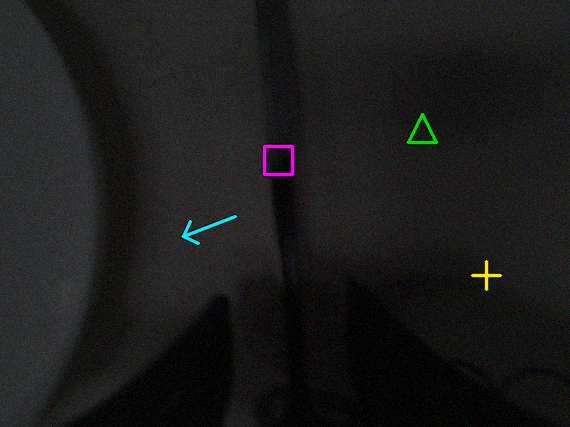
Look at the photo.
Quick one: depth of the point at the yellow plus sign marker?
Looks like 12.1 cm.
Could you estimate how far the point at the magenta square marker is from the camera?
It's roughly 13.0 cm from the lens.
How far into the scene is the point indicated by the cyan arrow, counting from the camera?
Depth: 13.4 cm.
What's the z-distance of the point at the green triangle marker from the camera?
The depth is 12.5 cm.
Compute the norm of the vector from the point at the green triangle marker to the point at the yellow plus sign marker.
Straight line: 4.5 cm.
